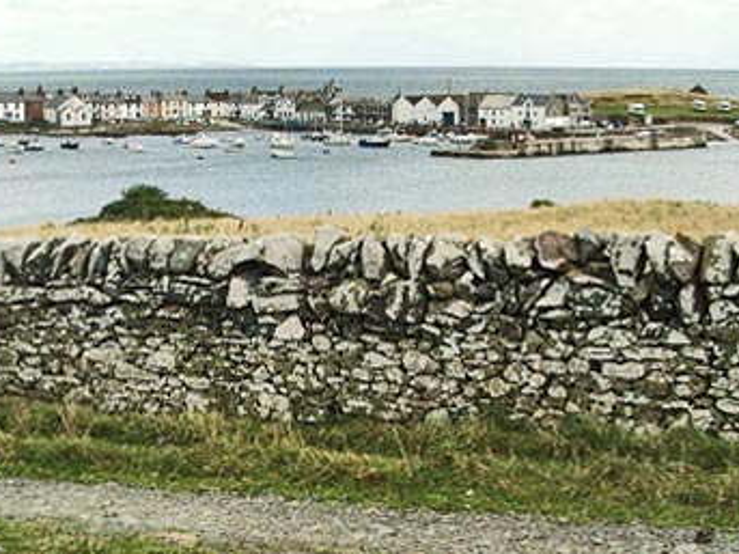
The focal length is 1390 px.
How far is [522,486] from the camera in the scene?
9282 mm

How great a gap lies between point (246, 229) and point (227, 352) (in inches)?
543

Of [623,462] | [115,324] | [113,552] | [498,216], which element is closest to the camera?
[113,552]

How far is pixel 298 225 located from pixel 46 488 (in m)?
18.8

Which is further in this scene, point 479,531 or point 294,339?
point 294,339

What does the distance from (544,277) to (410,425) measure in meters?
1.55

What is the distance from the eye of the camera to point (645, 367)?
1056 centimetres

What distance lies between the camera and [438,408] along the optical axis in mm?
10929

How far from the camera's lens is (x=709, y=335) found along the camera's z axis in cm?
1036

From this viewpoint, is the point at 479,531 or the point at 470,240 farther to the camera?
the point at 470,240

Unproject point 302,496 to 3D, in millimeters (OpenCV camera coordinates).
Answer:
(-438, 1443, 9088)

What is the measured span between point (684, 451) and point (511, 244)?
2.04m

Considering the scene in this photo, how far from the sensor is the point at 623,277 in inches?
414

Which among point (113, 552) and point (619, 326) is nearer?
point (113, 552)

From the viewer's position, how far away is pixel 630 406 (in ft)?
34.7

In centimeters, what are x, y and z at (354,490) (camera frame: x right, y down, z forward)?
(-10, 142, 922)

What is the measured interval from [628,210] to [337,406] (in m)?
26.3

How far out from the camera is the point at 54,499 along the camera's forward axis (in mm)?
8996

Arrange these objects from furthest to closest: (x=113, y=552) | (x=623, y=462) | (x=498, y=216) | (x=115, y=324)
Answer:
(x=498, y=216), (x=115, y=324), (x=623, y=462), (x=113, y=552)

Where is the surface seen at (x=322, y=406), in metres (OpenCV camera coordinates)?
(-0.38, 1.04, 11.16)

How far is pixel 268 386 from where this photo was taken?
1128 cm

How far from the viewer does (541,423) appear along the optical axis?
1070 cm

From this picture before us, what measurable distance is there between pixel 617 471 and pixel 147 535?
329 centimetres
